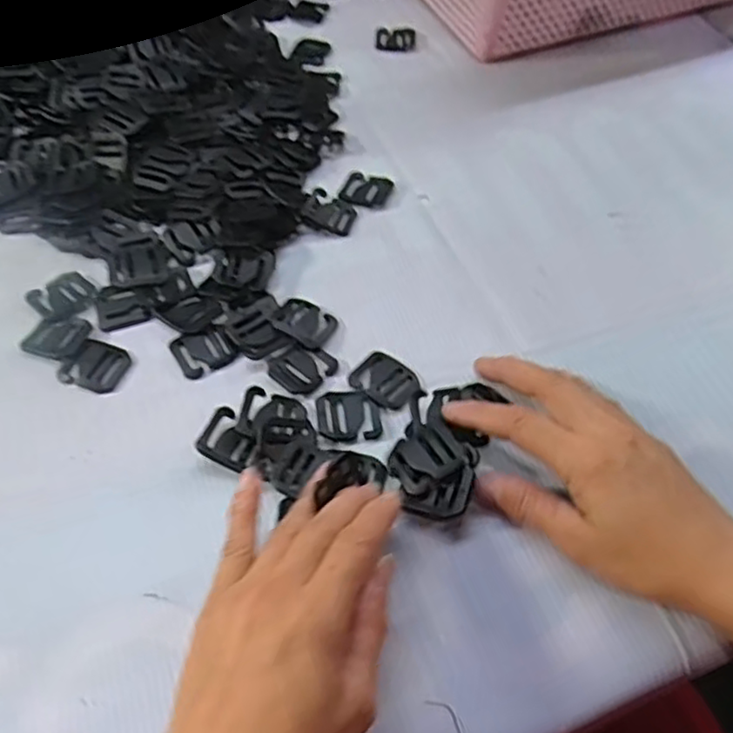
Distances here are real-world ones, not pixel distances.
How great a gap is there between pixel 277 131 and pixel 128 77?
0.380ft

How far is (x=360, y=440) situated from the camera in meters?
0.36

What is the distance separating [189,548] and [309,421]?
8.7 centimetres

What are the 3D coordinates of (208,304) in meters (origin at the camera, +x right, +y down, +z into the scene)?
(-0.095, -0.038, 0.410)

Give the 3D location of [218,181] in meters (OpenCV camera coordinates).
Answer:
(-0.100, -0.124, 0.457)

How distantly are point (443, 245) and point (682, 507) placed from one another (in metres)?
0.23

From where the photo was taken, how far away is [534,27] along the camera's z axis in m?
0.57

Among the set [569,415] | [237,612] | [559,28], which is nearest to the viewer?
[237,612]

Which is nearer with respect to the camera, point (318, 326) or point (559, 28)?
point (318, 326)

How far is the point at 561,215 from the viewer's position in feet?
1.57

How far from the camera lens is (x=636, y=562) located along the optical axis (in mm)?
292

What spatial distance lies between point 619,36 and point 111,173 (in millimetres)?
452

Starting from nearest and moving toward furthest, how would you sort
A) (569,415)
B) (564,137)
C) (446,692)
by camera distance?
(446,692) < (569,415) < (564,137)

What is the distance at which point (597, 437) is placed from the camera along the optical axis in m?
0.31

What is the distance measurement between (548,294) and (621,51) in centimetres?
29.6

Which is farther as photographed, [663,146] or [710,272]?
[663,146]

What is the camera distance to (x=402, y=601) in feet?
1.03

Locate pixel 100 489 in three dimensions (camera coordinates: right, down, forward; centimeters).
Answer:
(-13.6, 6.3, 34.7)

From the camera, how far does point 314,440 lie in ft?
1.18

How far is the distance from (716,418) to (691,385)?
0.02 m

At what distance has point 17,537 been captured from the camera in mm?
331

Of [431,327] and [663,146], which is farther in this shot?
[663,146]

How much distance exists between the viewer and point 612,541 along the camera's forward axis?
29.6cm
